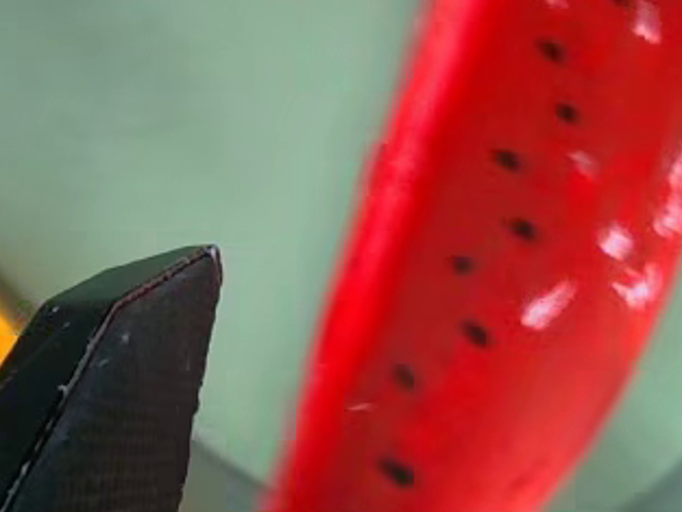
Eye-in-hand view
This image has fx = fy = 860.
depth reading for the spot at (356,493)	103 mm
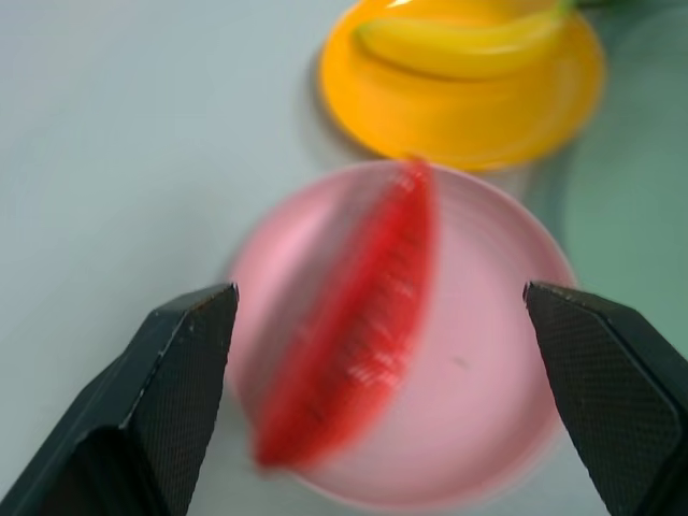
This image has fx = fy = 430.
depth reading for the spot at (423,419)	216 mm
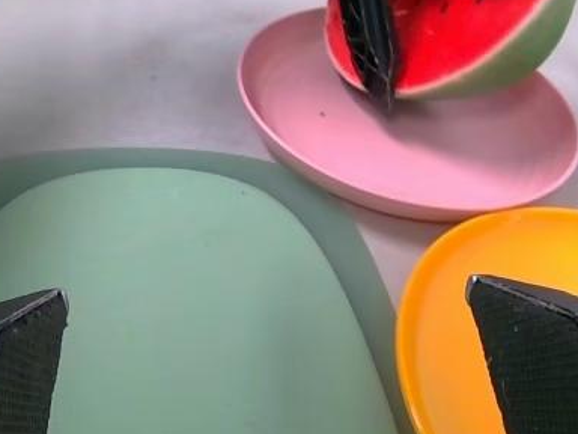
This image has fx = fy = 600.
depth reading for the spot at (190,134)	329 mm
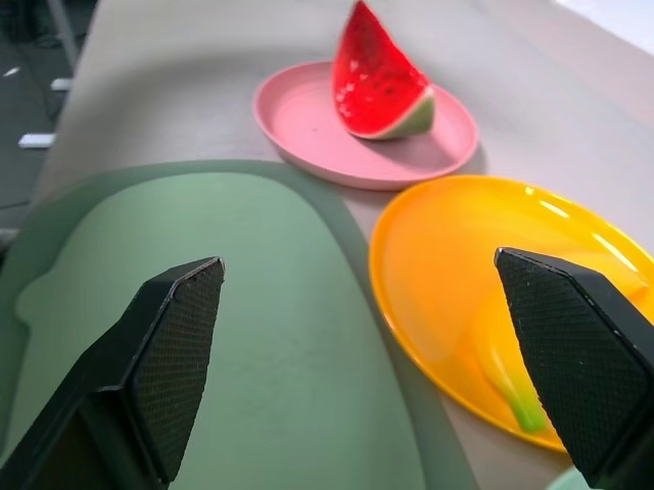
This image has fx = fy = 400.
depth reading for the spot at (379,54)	322 mm
